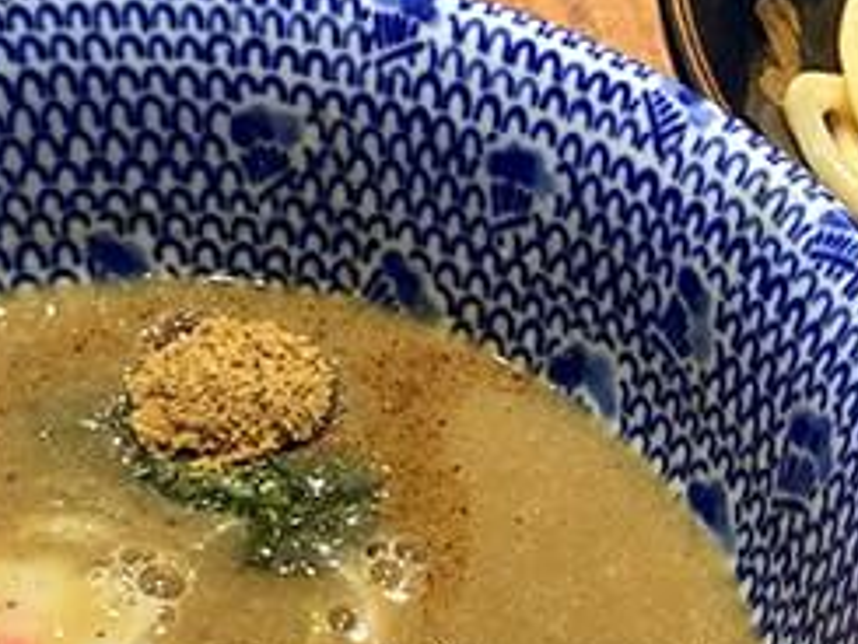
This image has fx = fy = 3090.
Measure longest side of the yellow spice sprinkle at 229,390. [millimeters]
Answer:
28 mm.
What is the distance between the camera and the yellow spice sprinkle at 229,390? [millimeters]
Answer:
418 mm.
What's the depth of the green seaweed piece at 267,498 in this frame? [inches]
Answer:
16.3 in.
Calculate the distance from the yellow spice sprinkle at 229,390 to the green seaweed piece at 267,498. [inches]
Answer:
0.6 in.
